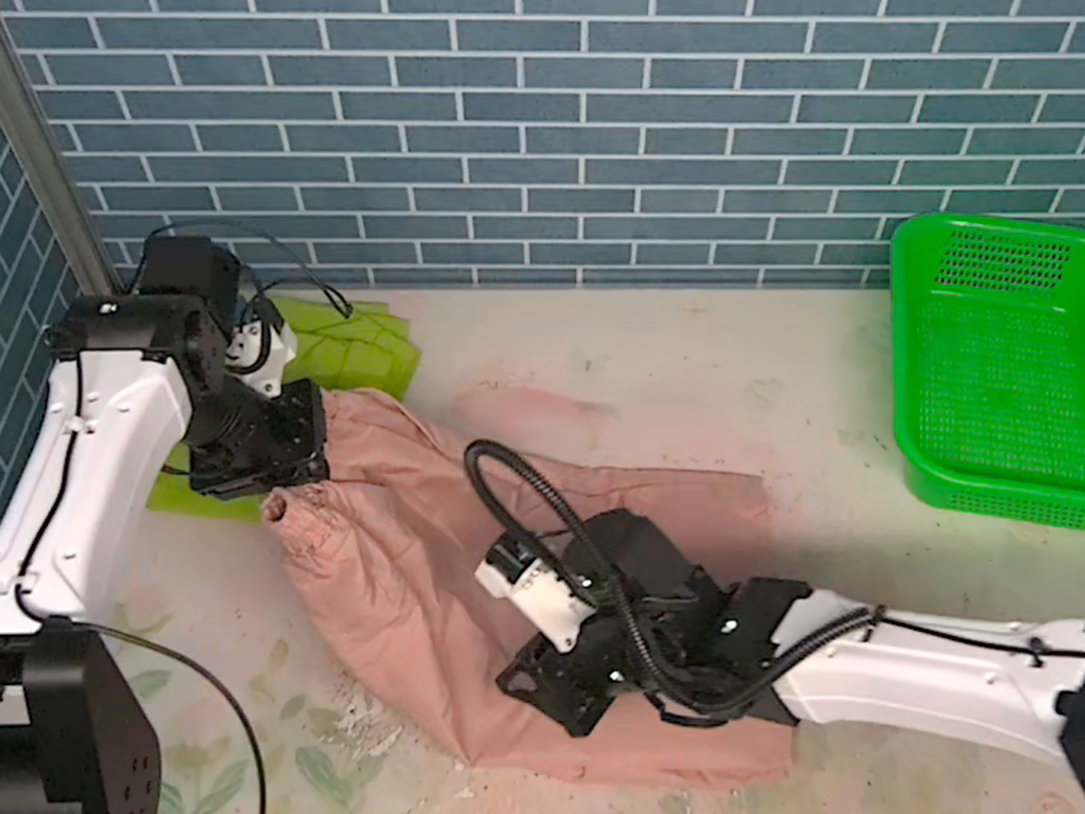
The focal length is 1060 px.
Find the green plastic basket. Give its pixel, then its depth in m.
(1035, 363), 1.182 m
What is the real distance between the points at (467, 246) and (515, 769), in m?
0.606
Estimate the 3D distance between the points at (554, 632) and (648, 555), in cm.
12.6
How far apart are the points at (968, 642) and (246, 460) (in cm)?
48.4
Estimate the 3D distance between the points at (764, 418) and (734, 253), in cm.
22.6
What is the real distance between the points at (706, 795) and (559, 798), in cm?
12.1
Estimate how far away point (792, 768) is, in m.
0.871
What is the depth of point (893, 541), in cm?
103.7
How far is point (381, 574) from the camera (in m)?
0.818
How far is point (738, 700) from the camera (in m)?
0.613
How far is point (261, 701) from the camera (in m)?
0.931
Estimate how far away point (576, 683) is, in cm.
76.1
